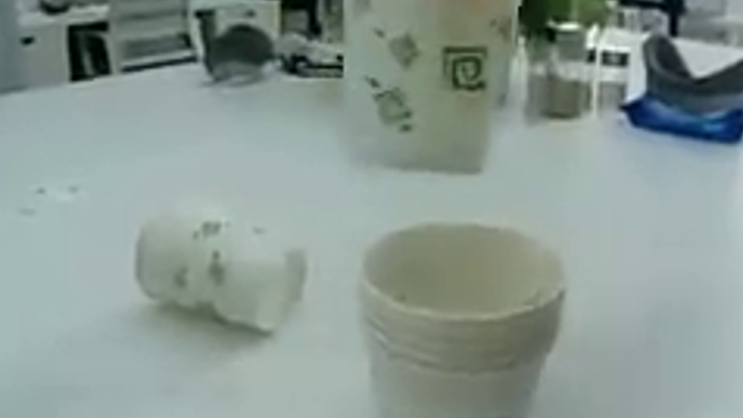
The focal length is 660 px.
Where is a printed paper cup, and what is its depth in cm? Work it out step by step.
Position in the image: (423, 45)
Edge pixels: (344, 38), (512, 34)
Apparent size = √((512 - 344)² + (38 - 34)²) = 168 px
True size ≈ 6.0 cm
Distance = focal length × true size / apparent size = 660 × 6.0 / 168 = 23.6 cm
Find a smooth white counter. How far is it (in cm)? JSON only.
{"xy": [23, 341], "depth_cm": 33.6}
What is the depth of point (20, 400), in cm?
28.3
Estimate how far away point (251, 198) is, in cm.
58.5
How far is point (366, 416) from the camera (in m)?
0.30
